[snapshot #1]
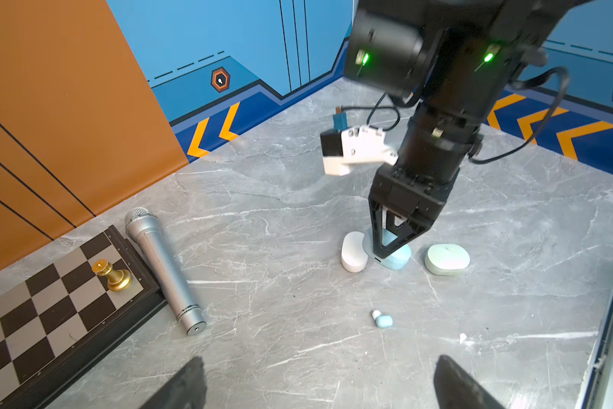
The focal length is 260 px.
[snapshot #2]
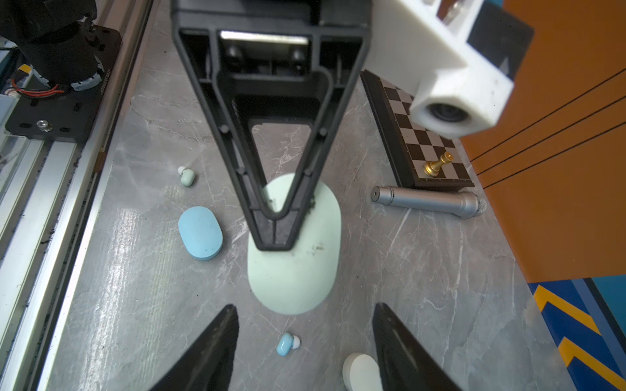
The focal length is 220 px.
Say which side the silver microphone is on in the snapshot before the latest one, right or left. Left.
